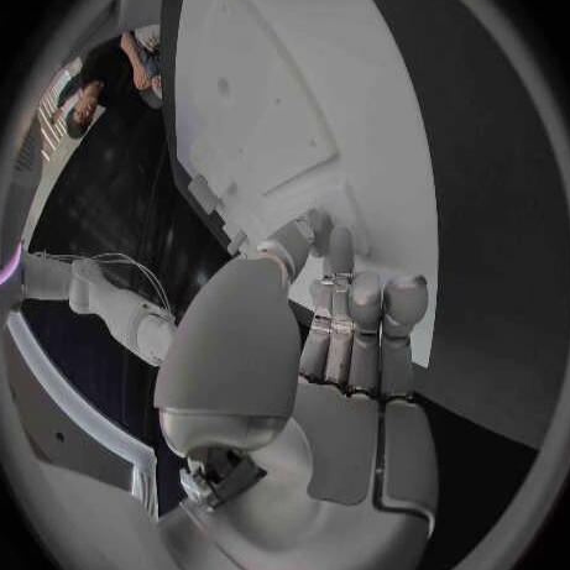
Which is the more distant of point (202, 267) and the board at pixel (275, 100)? Point (202, 267) is the more distant one.
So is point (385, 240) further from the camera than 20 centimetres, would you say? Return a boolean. false
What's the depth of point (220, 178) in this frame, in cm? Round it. The camera is 21 centimetres from point (220, 178).
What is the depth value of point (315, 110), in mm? 72 millimetres from the camera.
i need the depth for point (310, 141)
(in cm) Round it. It's 9 centimetres away.
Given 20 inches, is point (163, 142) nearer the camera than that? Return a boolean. false
